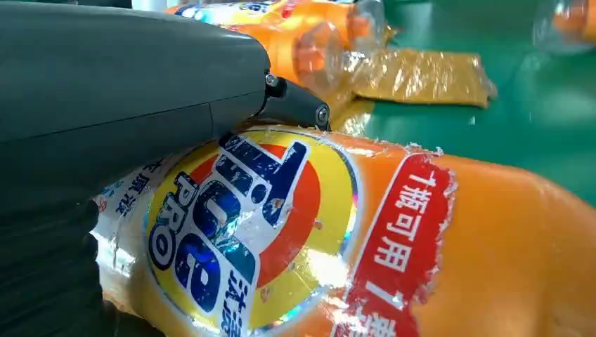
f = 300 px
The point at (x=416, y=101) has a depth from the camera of 26.2cm.
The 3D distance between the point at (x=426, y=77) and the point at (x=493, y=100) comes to 6.1cm.
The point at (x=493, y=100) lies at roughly 25.4cm from the camera.
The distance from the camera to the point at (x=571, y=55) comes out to 30.0cm.
